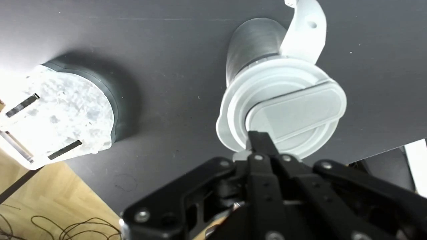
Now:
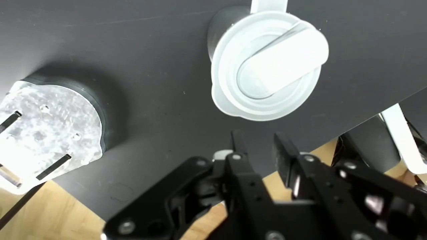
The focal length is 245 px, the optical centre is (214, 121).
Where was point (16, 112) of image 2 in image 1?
[35, 94]
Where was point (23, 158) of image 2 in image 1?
[38, 138]
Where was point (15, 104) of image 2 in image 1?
[35, 87]
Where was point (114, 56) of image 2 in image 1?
[134, 52]
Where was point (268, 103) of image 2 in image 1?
hidden
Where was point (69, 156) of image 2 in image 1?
[80, 142]
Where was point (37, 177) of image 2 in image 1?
[49, 157]
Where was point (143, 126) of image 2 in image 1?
[154, 123]
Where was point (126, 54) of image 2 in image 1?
[146, 52]
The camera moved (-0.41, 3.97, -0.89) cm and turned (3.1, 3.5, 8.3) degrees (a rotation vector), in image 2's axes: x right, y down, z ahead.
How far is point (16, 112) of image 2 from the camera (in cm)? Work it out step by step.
In image 1: (35, 94)
Lens distortion: small
With the camera's turn undone = (35, 94) rotated by (-3.1, -3.5, -8.3) degrees = (10, 135)
Shift in y = 135 − 112 = 23 px
Pixels from centre = 135 − 121 = 14 px
Depth = (focal length × move down − pixels from centre × move ahead) / shift = (245 × 3.97 − 14 × (-0.89)) / 23 = (972.65 − (-12.46)) / 23 = 985.11 / 23 = 42.8 cm
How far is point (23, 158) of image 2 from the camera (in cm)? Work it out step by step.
In image 1: (38, 138)
Lens distortion: small
With the camera's turn undone = (38, 138) rotated by (-3.1, -3.5, -8.3) degrees = (18, 180)
Shift in y = 180 − 158 = 22 px
Pixels from centre = 180 − 121 = 59 px
Depth = (focal length × move down − pixels from centre × move ahead) / shift = (245 × 3.97 − 59 × (-0.89)) / 22 = (972.65 − (-52.51)) / 22 = 1025.16 / 22 = 46.6 cm
